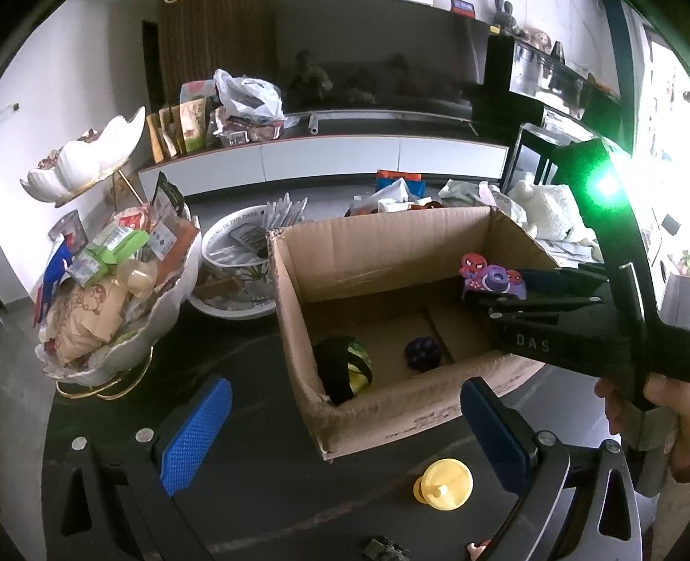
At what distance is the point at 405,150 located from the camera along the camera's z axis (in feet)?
3.94

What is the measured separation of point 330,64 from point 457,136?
2.499 ft

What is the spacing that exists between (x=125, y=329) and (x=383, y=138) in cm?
124.6

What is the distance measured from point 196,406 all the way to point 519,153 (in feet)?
7.03

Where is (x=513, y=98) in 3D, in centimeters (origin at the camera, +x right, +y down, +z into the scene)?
(93.1, -103.8, 105.8)

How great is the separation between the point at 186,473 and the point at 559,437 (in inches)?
13.94

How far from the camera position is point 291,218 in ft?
1.20

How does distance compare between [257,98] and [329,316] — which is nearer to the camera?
[329,316]

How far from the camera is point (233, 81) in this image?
99.3 cm

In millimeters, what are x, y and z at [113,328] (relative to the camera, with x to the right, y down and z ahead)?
(-216, 39, 184)

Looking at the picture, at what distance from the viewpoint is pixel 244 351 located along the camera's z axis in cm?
30.0

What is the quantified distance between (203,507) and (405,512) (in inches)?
7.50

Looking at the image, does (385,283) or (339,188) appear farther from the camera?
(339,188)

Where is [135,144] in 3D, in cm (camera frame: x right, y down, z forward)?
(-26.7, -18.1, 24.2)

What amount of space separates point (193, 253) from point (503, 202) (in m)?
0.45

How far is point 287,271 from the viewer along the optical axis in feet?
0.71

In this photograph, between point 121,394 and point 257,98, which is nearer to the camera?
point 121,394

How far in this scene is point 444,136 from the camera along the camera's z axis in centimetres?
120.8

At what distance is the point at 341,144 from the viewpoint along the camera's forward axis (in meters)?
1.14

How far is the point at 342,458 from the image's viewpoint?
215 mm

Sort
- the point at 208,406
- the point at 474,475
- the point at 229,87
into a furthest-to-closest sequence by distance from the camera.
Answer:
the point at 229,87 > the point at 474,475 > the point at 208,406

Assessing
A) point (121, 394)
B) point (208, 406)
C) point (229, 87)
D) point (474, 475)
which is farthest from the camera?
point (229, 87)

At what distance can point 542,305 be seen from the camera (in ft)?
0.41
